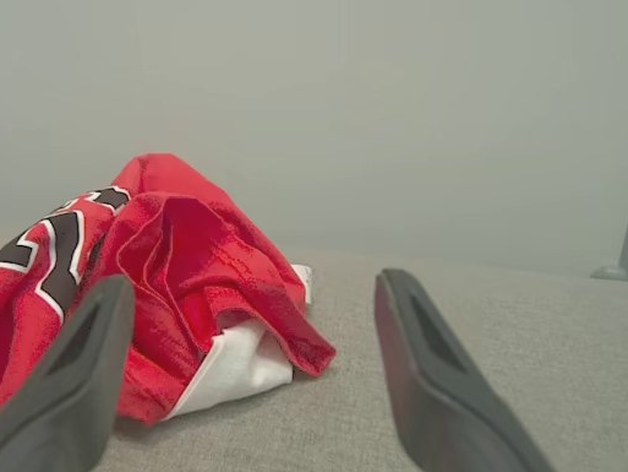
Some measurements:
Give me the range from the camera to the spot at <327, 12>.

0.690 m.

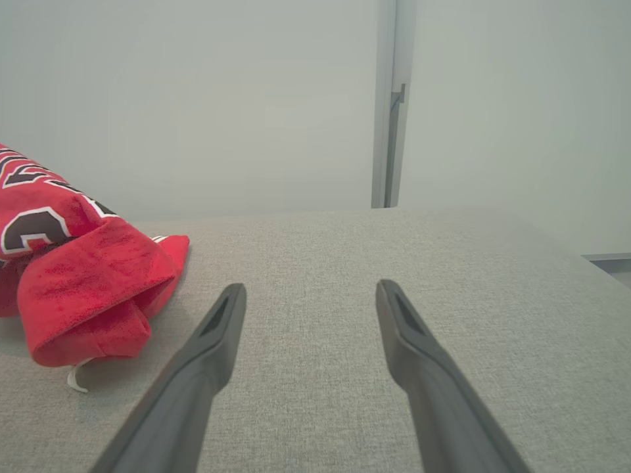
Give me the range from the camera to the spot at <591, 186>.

0.792 m.

